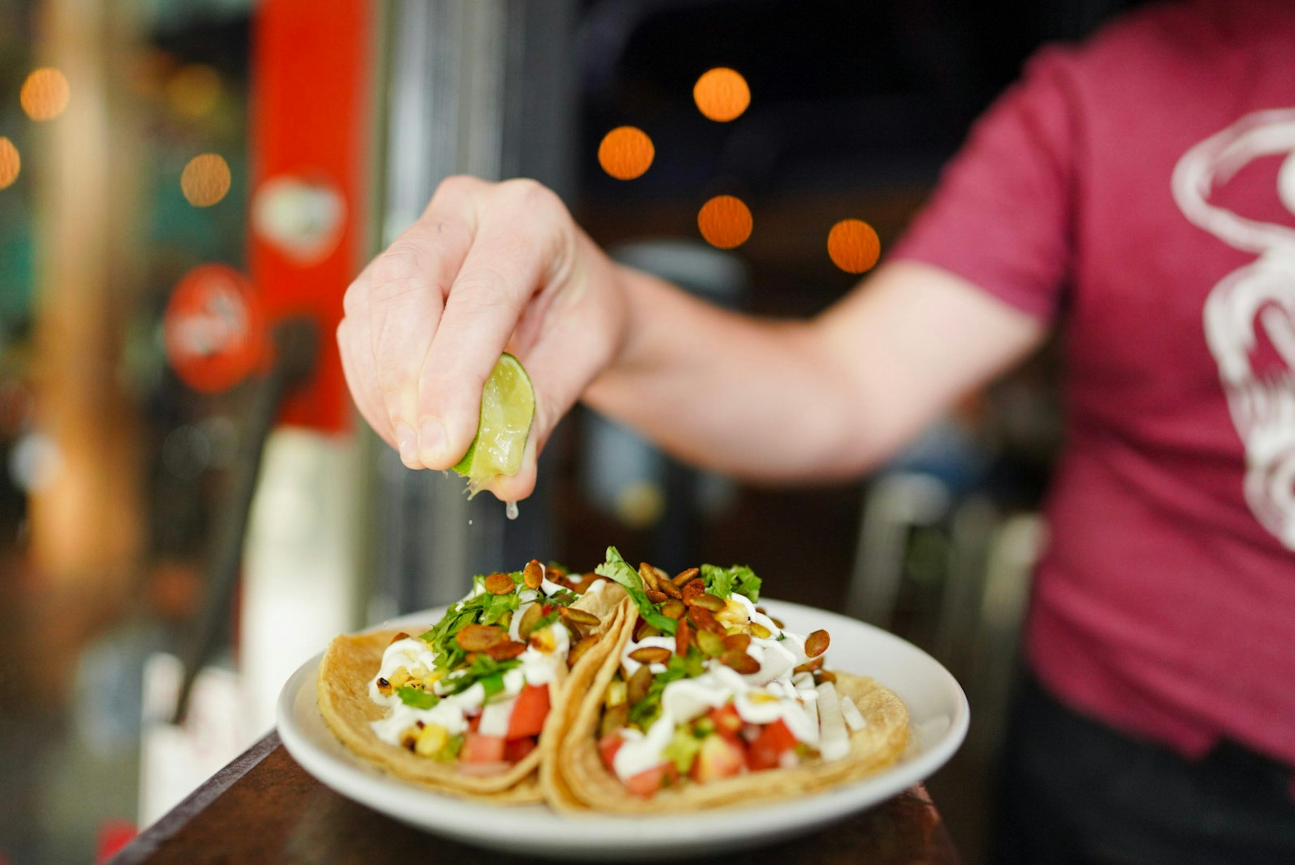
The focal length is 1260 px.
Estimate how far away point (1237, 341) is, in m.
0.71
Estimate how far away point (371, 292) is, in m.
0.48
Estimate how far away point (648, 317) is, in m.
0.69
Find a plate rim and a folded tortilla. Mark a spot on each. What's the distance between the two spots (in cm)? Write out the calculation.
Plate rim: at (613, 826), depth: about 35.4 cm
Folded tortilla: at (750, 787), depth: about 39.2 cm
Gap in the image plane: about 4.2 cm
Depth gap = 39.2 - 35.4 = 3.8 cm
Straight-line distance = sqrt(gap in the image plane^2 + depth gap^2) = sqrt(4.2^2 + 3.8^2) = 5.7 cm
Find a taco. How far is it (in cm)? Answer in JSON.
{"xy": [715, 703], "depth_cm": 42.5}
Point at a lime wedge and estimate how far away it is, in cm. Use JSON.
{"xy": [500, 426], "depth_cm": 48.3}
